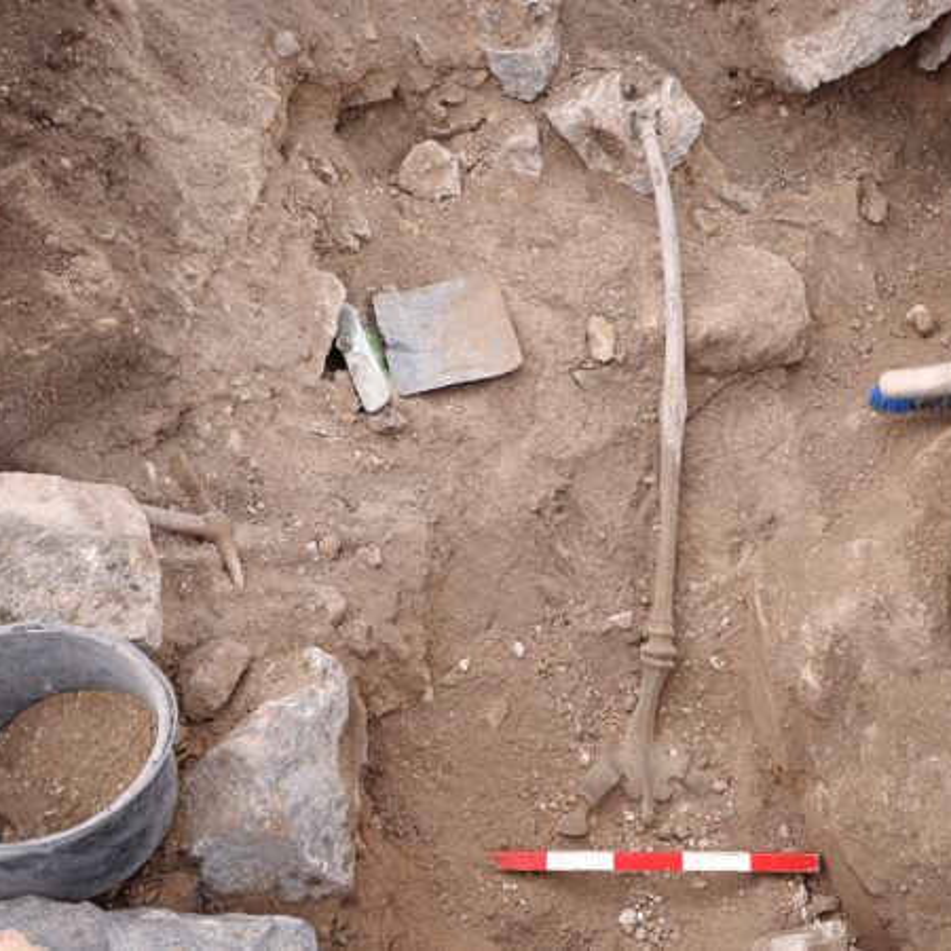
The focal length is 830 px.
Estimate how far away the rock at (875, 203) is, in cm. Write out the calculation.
Endpoints: (873, 177), (869, 222)
Real size ≈ 20.5 cm
Apparent size = √((873 − 869)² + (222 − 177)²) = 45 px
Distance = focal length × real size / apparent size = 830 × 20.5 / 45 = 378.1 cm
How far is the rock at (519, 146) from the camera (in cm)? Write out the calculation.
Endpoints: (531, 122), (531, 177)
Real size ≈ 23.6 cm
Apparent size = 177 − 122 = 55 px
Distance = focal length × real size / apparent size = 830 × 23.6 / 55 = 356.1 cm
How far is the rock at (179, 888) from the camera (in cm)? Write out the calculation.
Endpoints: (153, 901), (201, 901)
Real size ≈ 10.9 cm
Apparent size = 201 − 153 = 48 px
Distance = focal length × real size / apparent size = 830 × 10.9 / 48 = 188.5 cm
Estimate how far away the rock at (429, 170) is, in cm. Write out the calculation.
Endpoints: (397, 173), (461, 173)
Real size ≈ 26.6 cm
Apparent size = 461 − 397 = 64 px
Distance = focal length × real size / apparent size = 830 × 26.6 / 64 = 345.0 cm
